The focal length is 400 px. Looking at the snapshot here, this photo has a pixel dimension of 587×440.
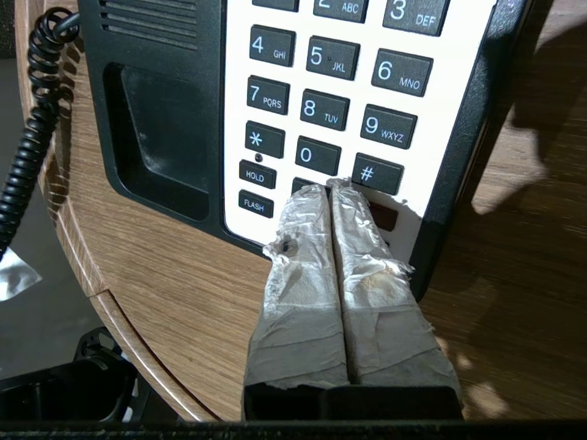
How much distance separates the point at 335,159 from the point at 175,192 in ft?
0.284

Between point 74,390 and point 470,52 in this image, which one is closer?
point 470,52

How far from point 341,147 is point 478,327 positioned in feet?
0.316

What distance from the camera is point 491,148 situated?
13.3cm

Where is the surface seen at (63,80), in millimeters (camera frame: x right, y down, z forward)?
(-128, -77, 217)

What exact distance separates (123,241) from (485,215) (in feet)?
0.667

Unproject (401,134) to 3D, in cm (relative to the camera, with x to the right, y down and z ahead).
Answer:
(2.9, -2.3, 10.7)

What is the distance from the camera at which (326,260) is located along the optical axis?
3.75 inches

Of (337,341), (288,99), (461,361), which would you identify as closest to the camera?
(337,341)

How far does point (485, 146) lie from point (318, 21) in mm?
71

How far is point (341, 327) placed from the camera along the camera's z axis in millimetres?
80

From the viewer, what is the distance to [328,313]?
3.25 inches

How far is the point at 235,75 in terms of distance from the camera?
12.5cm

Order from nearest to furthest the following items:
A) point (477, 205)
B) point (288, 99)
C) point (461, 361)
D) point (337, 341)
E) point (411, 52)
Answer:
1. point (337, 341)
2. point (411, 52)
3. point (288, 99)
4. point (477, 205)
5. point (461, 361)

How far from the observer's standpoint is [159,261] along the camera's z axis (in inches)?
9.18

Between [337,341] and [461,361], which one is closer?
[337,341]

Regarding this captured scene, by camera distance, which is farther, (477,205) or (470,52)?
(477,205)

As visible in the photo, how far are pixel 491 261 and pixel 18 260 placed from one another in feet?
1.843

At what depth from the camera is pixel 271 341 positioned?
0.255ft

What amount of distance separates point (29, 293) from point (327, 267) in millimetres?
618

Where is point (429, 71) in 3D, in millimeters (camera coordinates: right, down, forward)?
(33, -37, 97)

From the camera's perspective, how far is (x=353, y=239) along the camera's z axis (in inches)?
3.94

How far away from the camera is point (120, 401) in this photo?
52.4cm
